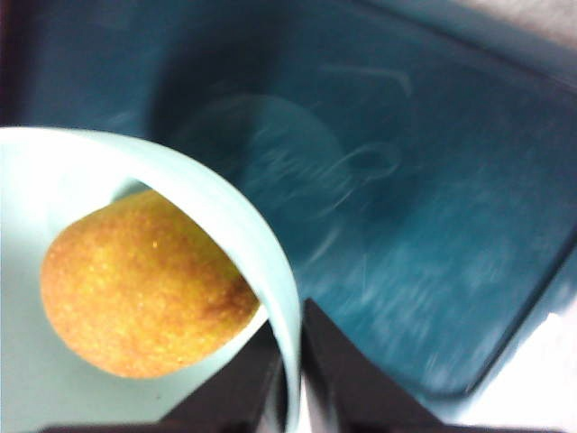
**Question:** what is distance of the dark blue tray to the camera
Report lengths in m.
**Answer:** 0.171 m

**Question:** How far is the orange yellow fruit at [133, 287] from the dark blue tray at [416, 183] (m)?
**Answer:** 0.117 m

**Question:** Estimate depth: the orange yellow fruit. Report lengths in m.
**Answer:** 0.112 m

